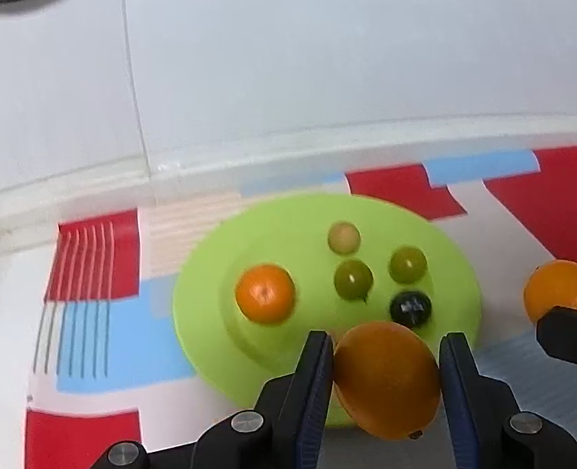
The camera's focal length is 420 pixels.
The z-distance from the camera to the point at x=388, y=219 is 35 centimetres.
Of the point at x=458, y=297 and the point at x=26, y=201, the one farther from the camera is the point at x=26, y=201.
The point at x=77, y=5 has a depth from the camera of 28 centimetres.
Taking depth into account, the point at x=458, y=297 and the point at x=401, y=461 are 13 centimetres apart.
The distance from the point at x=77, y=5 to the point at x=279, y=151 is 24 centimetres.
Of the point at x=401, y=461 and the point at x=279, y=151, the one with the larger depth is the point at x=279, y=151.
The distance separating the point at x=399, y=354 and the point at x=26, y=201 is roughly 39 centimetres.
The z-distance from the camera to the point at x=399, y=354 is 11 centimetres.
